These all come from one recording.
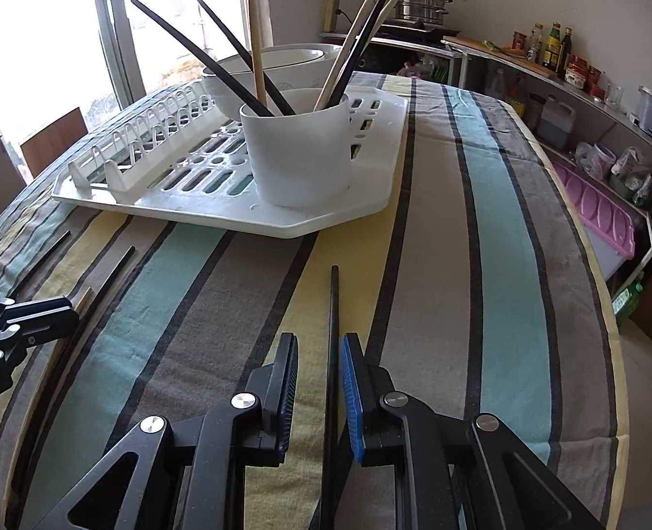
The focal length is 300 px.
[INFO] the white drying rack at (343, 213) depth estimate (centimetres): 17
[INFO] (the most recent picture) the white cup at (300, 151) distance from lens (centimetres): 16
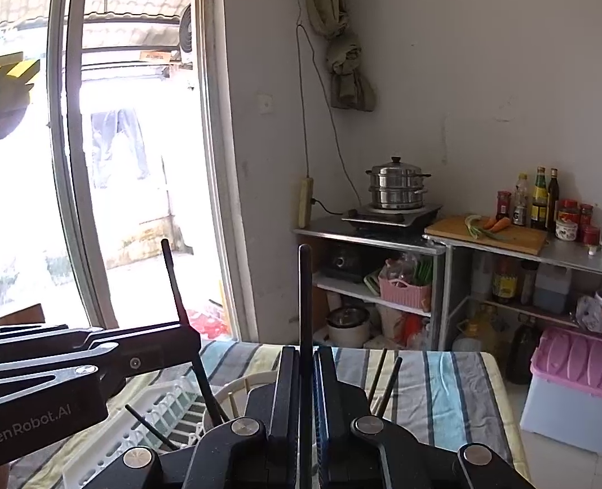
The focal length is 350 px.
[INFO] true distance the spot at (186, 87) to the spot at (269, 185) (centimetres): 203
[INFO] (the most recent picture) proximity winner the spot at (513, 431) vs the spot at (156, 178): spot at (513, 431)
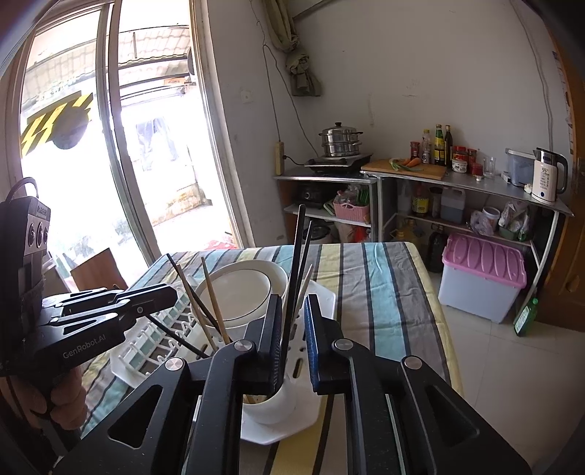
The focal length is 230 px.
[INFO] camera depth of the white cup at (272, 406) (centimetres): 18
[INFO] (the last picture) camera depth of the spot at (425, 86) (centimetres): 96
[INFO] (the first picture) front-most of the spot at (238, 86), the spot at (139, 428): spot at (139, 428)
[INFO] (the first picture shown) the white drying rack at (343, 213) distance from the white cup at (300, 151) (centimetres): 4
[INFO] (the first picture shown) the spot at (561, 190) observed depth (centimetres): 23
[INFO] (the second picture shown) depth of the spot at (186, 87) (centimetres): 287
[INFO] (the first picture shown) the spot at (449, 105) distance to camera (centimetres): 36
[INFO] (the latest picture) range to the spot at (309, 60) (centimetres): 132
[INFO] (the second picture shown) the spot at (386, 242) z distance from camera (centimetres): 129
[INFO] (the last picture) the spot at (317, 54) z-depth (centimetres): 126
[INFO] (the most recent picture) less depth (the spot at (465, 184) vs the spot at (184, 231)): spot at (465, 184)
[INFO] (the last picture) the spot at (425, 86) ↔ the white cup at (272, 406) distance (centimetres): 163
